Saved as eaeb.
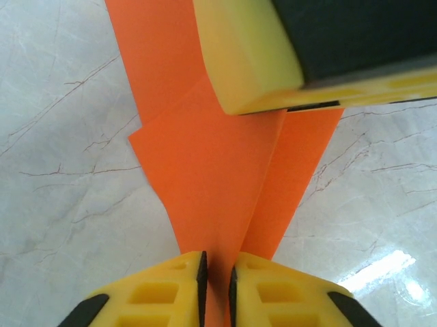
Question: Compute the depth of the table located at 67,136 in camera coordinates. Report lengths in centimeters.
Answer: The distance between the lens and the table located at 67,136 is 11.3 cm.

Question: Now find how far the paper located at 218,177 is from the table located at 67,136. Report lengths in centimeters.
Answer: The vector from the table located at 67,136 to the paper located at 218,177 has a length of 6.6 cm.

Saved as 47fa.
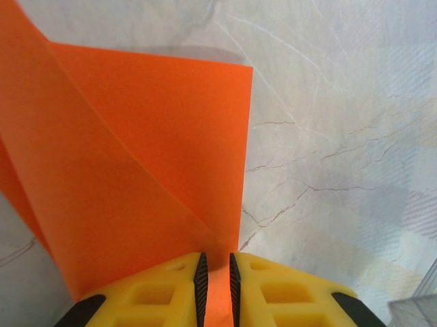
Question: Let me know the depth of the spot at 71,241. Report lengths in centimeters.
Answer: The z-distance from the camera to the spot at 71,241 is 6.5 cm.

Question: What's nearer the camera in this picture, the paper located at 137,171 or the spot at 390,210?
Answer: Between the paper located at 137,171 and the spot at 390,210, the one more in the foreground is the paper located at 137,171.

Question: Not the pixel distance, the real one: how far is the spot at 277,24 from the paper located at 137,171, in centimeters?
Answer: From the spot at 277,24 to the paper located at 137,171 it is 7.0 cm.

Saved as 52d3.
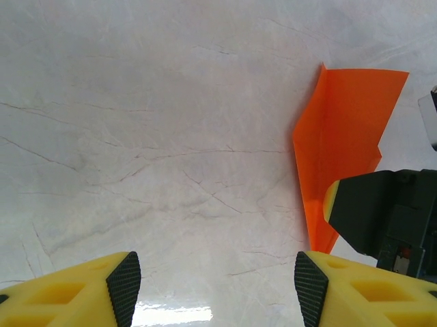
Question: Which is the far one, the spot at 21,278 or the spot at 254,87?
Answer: Comparing the spot at 254,87 and the spot at 21,278, the more distant object is the spot at 254,87.

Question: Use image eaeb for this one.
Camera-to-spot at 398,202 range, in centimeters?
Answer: From the look of it, the spot at 398,202 is 10.6 cm from the camera.

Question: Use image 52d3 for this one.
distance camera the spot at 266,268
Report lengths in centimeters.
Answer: In camera coordinates, the spot at 266,268 has a depth of 22.9 cm.

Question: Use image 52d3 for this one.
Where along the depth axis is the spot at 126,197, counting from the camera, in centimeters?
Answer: From the look of it, the spot at 126,197 is 17.8 cm from the camera.

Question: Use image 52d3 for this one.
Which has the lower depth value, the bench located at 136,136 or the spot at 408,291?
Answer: Weighing the bench located at 136,136 against the spot at 408,291 for camera distance, the nearer is the spot at 408,291.

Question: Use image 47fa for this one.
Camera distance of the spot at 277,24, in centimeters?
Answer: The distance between the lens and the spot at 277,24 is 9.4 cm.

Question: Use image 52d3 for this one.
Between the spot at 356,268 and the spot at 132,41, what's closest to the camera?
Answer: Out of the spot at 356,268 and the spot at 132,41, closest to the camera is the spot at 356,268.

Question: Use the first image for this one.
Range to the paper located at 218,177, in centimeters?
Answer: The paper located at 218,177 appears at a camera distance of 10.4 cm.

